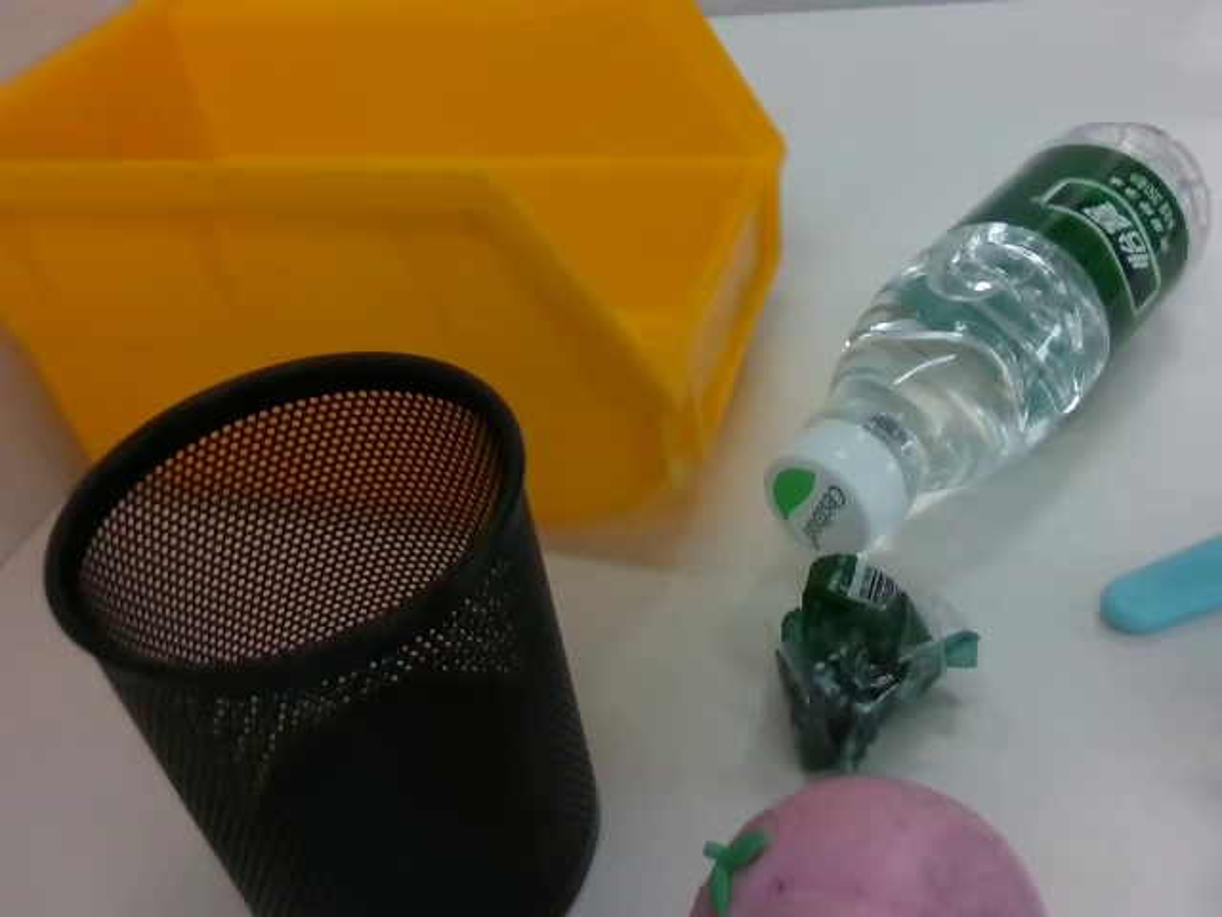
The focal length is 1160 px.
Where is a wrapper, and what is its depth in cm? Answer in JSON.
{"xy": [858, 660], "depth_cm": 25.5}
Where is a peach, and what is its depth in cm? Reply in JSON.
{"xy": [871, 858], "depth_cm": 18.6}
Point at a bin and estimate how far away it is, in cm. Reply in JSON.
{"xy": [422, 228], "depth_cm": 27.1}
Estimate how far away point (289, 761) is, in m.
0.186
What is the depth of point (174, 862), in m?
0.269
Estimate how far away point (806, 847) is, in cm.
19.0
